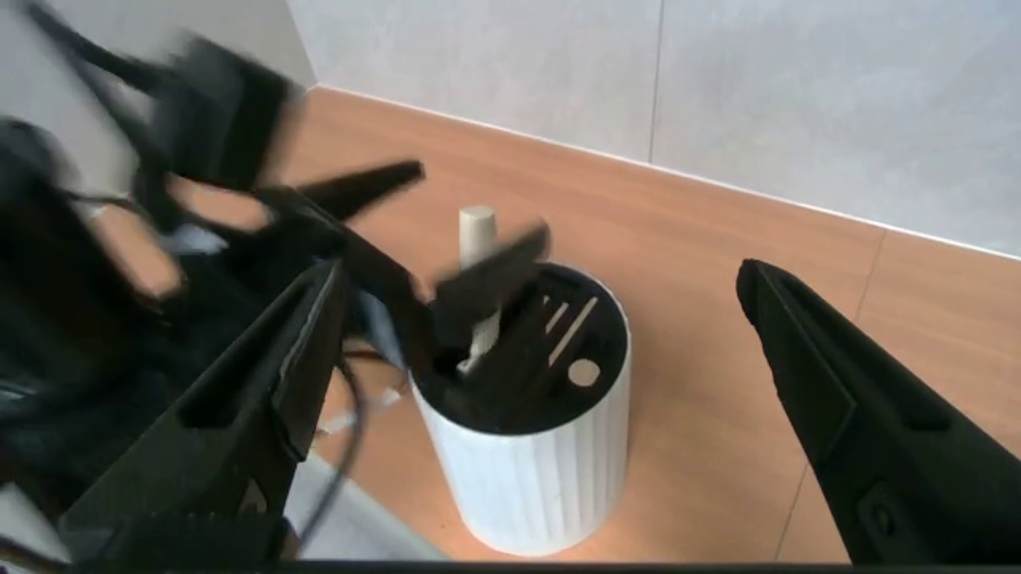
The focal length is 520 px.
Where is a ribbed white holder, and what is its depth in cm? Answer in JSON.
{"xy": [536, 483], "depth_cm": 31.9}
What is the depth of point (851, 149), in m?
0.595
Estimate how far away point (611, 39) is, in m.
0.678
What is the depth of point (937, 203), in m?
0.580
